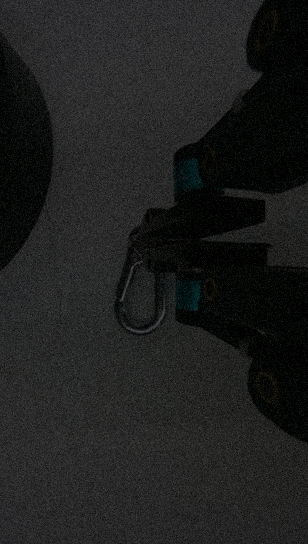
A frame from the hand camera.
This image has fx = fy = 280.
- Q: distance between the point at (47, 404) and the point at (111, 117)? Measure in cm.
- My estimate is 14.2 cm.
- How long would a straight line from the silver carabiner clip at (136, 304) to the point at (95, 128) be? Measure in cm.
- Looks like 8.8 cm.
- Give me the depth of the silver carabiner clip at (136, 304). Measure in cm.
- Around 12.9 cm.
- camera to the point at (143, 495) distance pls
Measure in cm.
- I'd say 12.5 cm.
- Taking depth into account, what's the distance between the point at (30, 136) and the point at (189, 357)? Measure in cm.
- Approximately 11.8 cm.
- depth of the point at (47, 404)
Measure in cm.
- 13.5 cm from the camera.
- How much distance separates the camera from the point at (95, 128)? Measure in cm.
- Its depth is about 13.8 cm.
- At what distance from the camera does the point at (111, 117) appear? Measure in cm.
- It's 13.6 cm away.
